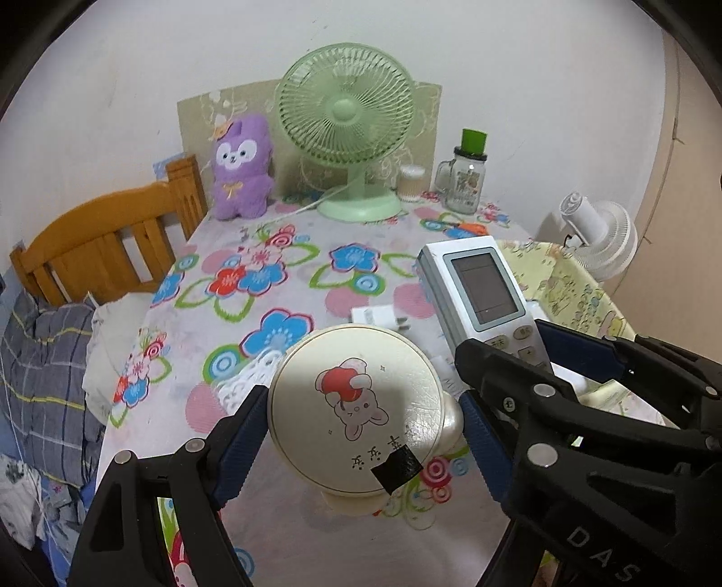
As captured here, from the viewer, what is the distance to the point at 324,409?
10.5 centimetres

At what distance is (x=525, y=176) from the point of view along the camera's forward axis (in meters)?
0.63

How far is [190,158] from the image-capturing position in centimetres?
43.8

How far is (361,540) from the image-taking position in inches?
6.22

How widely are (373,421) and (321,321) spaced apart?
218 millimetres

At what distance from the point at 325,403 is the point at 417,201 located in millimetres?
567

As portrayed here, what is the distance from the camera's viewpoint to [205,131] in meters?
0.44

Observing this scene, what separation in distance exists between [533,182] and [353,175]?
1.867ft

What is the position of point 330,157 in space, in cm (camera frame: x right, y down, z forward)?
(-5.4, -25.0, 38.8)

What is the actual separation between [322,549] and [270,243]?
1.415ft

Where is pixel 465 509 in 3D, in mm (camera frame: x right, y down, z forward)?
(81, 156, 173)

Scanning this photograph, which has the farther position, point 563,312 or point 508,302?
point 563,312

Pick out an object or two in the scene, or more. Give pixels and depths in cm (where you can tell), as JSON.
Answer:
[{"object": "flowered tablecloth", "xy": [253, 271], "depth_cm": 37.9}, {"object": "remote", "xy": [483, 298], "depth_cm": 12.0}, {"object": "round cream compact mirror", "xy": [357, 407]}, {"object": "white charger", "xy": [377, 316], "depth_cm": 28.8}]

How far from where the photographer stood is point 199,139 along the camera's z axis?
17.45 inches

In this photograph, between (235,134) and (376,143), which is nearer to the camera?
(376,143)

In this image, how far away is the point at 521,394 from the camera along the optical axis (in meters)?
0.07

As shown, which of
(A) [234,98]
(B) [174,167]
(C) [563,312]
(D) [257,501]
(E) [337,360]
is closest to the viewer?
(E) [337,360]

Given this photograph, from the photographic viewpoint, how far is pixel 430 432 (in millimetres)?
104
